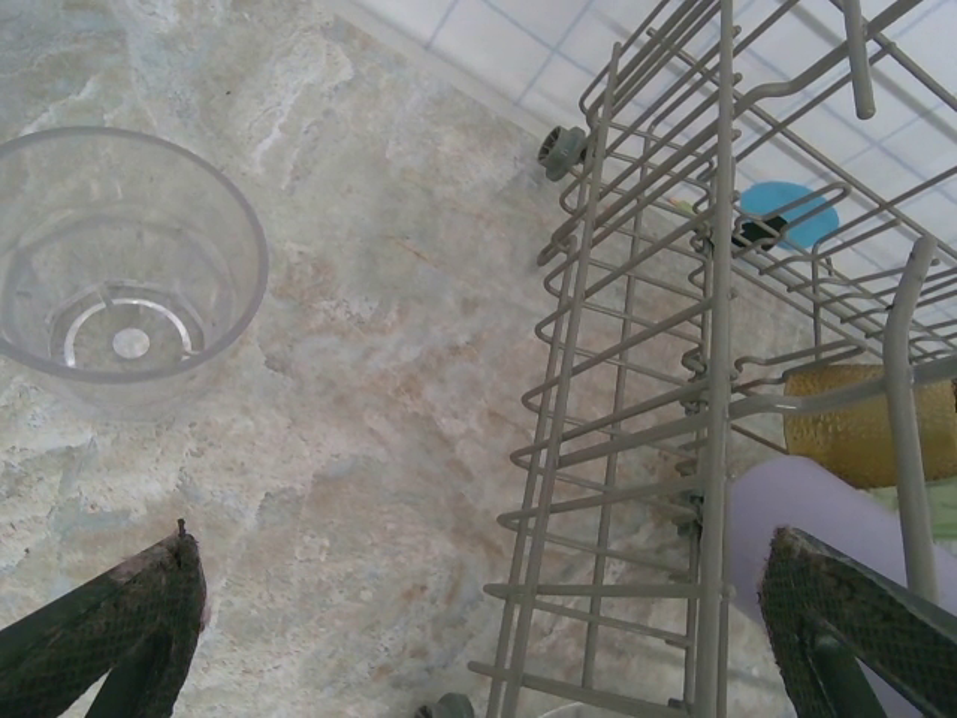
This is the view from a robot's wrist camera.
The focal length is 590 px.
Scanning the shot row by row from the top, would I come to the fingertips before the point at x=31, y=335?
No.

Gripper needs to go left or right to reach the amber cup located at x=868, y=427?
The answer is right.

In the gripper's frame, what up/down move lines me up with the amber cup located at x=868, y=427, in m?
Move the gripper 0.09 metres down.

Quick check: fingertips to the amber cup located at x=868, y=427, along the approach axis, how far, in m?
Something like 0.18 metres.

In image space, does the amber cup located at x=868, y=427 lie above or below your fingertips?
The amber cup located at x=868, y=427 appears above the fingertips in the image.

